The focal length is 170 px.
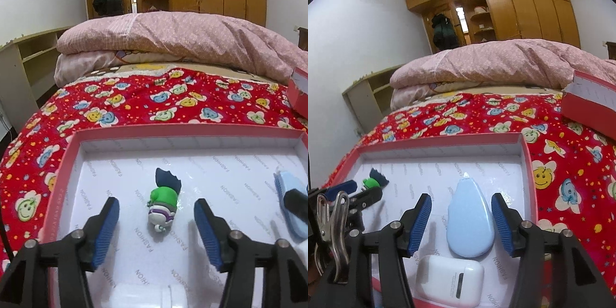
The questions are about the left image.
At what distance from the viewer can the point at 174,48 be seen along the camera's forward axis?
1.589 feet

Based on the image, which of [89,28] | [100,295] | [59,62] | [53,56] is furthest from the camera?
[53,56]

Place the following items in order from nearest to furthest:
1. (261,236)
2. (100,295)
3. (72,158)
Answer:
(100,295), (261,236), (72,158)

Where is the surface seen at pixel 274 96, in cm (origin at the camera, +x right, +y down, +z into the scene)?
(29.2, -14.1, 31.6)

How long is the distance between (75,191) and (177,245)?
10.5cm

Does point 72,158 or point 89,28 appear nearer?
point 72,158

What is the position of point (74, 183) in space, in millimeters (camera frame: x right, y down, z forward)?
(-77, 28, 148)

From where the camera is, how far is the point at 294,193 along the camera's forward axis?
0.098 meters

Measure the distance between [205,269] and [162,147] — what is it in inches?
4.82

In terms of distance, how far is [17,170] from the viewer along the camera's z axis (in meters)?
0.173

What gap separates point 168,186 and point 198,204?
3.0 cm

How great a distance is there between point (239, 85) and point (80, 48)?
1.832 feet

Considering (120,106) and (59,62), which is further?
(59,62)

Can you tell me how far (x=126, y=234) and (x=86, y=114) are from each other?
0.214 m

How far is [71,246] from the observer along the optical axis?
0.065 m

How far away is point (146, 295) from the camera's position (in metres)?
0.069

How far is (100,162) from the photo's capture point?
6.74 inches

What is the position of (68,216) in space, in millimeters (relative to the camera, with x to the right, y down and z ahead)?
(-76, 55, 129)

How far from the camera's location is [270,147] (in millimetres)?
172

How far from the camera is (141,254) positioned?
0.114 metres

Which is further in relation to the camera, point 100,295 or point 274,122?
point 274,122

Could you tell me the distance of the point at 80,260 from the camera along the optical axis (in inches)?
2.38

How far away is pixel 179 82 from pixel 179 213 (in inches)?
11.08
